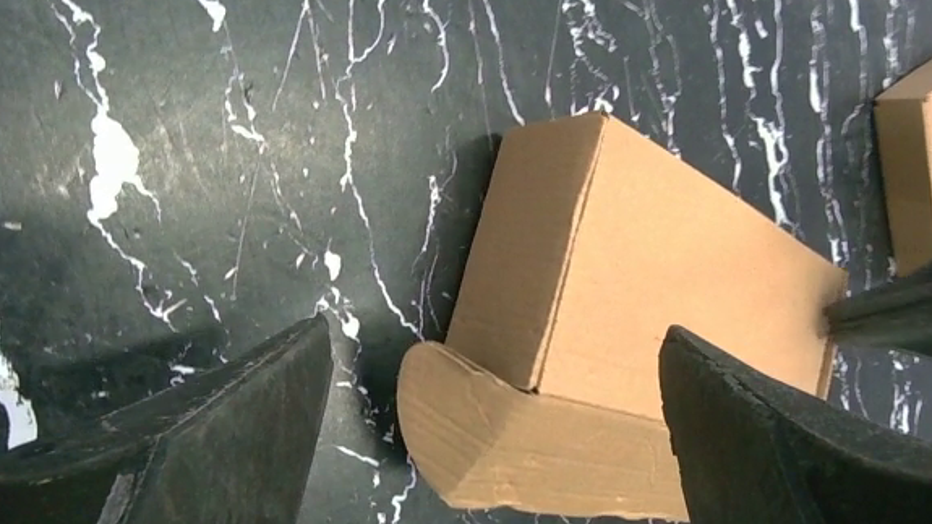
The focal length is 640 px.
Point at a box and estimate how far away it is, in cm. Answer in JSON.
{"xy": [610, 242], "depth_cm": 20.6}
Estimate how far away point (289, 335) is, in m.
0.133
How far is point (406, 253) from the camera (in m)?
0.224
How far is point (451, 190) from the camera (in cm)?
23.4
